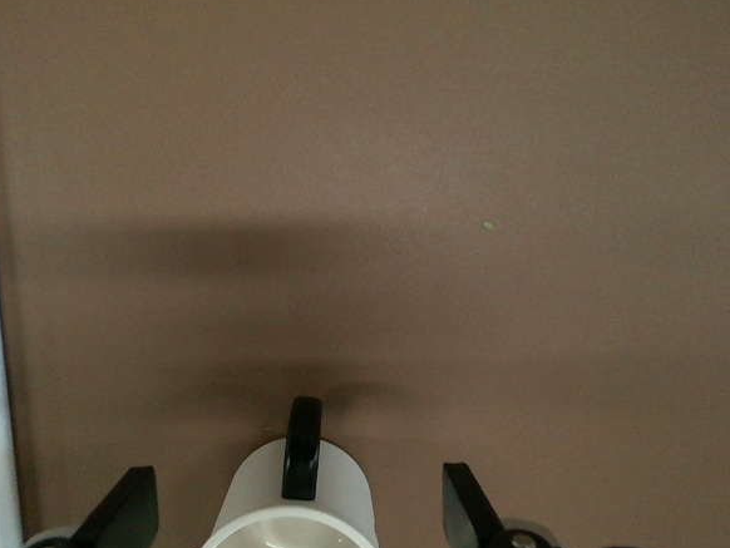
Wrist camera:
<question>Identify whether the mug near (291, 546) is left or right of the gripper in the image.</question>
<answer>Left.</answer>
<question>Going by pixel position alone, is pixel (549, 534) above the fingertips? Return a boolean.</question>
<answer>False.</answer>
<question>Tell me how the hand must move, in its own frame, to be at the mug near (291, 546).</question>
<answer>Left 1.3 centimetres, down 11.2 centimetres and forward 12.7 centimetres.</answer>
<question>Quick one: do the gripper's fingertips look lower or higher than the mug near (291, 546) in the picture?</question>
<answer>Higher.</answer>
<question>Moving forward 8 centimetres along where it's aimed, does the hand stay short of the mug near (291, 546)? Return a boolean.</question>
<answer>True</answer>
